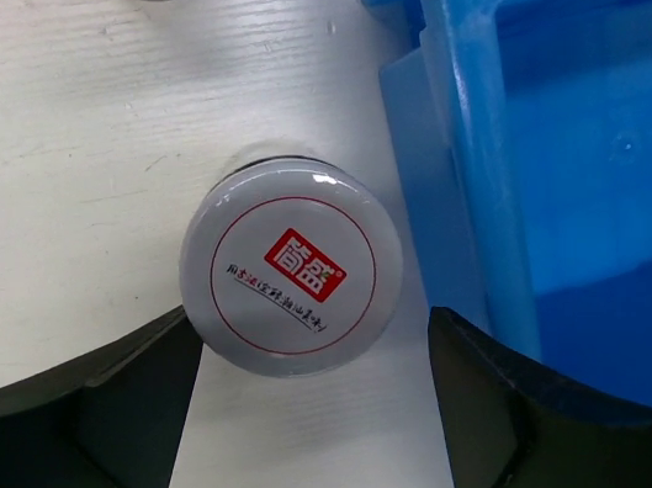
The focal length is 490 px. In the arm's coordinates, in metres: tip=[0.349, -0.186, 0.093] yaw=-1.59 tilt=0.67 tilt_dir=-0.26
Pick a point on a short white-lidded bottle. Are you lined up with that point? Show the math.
Short white-lidded bottle: at (292, 271)
Spot straight below the gripper: (313, 316)
Gap right in the picture ≈ -0.007 m
Gap up in the picture ≈ 0.019 m
Picture right, in the arm's axes = (cos(yaw), sin(yaw)) = (cos(-1.59), sin(-1.59)) = (-0.019, -1.000)
Picture up, in the arm's axes = (-sin(yaw), cos(yaw)) = (1.000, -0.019)
Move = gap right × picture right + gap up × picture up = -0.007 × (-0.019, -1.000) + 0.019 × (1.000, -0.019) = (0.019, 0.007) m
Goal = tip + move = (0.349, -0.186) + (0.019, 0.007) = (0.368, -0.179) m
Length of the move = √(0.019² + 0.007²) = 0.02025 m
Lined up (within 0.02 m)? 0.02025 ≥ 0.02, so no
